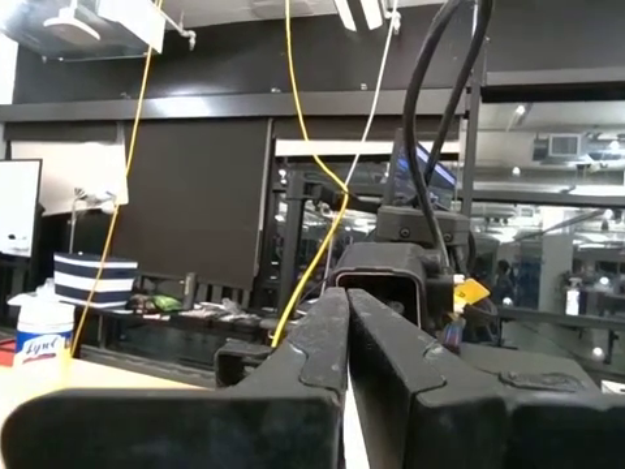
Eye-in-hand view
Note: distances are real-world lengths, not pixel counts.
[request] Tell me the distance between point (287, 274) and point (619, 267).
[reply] around 3.05 meters
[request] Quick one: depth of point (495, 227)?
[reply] around 3.32 meters
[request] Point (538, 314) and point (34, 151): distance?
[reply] around 4.48 meters
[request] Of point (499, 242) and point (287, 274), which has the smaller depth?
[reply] point (287, 274)
